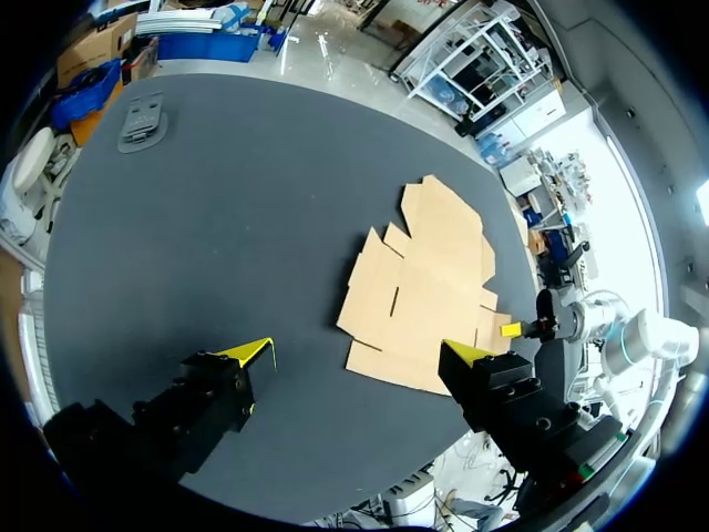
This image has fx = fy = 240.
Can you tell me which is farther away, point <275, 228> or the cardboard located at <427, 277>? the cardboard located at <427, 277>
Can you tell me which is farther away, point <167, 203> or point <409, 167>? point <409, 167>
Can you tell me which is farther away, point <170, 326> or point <309, 101>? point <309, 101>
Can you tell me which is farther away, point <532, 285> or point <207, 331>? point <532, 285>
How far apart, point to point, are the cardboard located at <427, 277> and point <167, 203>? 37.0 cm
